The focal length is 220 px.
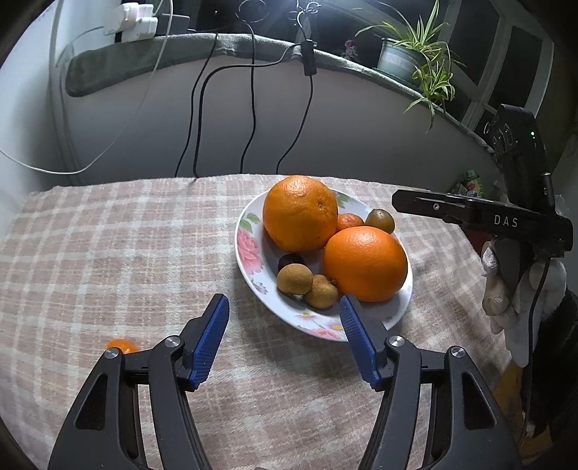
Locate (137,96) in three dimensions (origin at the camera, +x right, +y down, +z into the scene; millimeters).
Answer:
(-252, -244, 255)

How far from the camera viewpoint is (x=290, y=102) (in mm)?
351

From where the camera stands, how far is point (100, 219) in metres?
0.190

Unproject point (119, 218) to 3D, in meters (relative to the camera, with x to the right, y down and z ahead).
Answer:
(-0.185, -0.025, 0.198)

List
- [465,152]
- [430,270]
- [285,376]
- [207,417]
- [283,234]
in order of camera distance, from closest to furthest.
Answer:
[207,417]
[285,376]
[283,234]
[430,270]
[465,152]

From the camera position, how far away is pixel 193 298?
0.557ft

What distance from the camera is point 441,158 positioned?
1.751ft

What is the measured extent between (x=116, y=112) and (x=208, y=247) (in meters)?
0.329

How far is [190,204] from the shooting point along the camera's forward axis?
0.779 feet

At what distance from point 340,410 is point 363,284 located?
103mm

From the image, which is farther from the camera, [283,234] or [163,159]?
[163,159]

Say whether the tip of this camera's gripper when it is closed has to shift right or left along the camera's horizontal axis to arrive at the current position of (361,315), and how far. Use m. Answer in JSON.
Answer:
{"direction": "right", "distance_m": 0.034}

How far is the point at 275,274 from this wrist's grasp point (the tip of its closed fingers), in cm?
5.8

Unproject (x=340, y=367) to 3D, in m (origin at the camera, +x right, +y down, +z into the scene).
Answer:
(0.045, 0.103, 0.155)

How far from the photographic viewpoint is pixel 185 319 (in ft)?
0.512

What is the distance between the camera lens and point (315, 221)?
17.9 cm

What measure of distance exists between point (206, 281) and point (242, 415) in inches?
4.52

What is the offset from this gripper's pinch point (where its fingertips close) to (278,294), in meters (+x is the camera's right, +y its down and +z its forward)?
(-0.005, 0.007, 0.034)

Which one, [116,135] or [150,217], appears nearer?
[150,217]

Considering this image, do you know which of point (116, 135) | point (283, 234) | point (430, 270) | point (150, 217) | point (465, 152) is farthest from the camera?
point (465, 152)

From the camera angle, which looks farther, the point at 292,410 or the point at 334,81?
the point at 334,81

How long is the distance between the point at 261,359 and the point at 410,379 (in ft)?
0.407

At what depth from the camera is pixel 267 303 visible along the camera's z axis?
5.80 inches

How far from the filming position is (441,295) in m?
0.229

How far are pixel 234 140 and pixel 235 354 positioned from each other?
1.208 feet

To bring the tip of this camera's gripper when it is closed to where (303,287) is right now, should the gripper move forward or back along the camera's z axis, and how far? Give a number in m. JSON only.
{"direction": "forward", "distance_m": 0.032}

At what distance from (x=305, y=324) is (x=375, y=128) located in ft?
1.510
